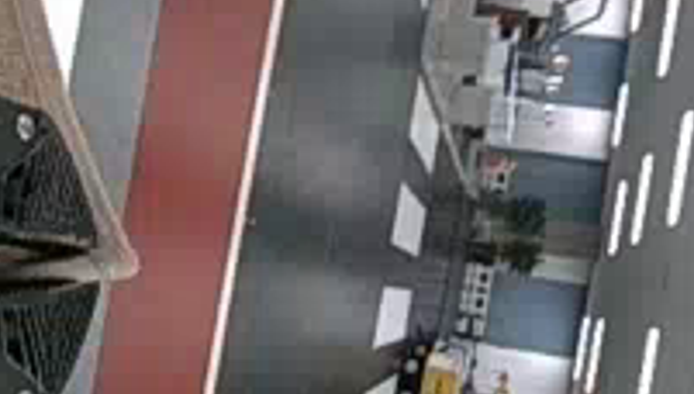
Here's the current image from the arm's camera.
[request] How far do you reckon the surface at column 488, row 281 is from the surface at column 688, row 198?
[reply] 7.34m
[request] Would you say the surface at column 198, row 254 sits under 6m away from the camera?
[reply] Yes
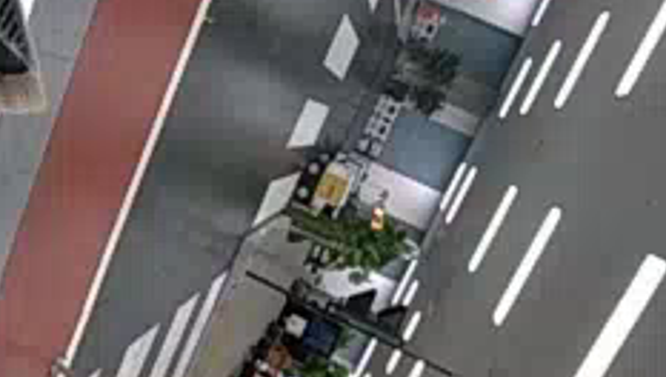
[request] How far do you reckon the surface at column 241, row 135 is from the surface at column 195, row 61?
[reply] 1.52m
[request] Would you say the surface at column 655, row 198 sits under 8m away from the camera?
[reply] Yes
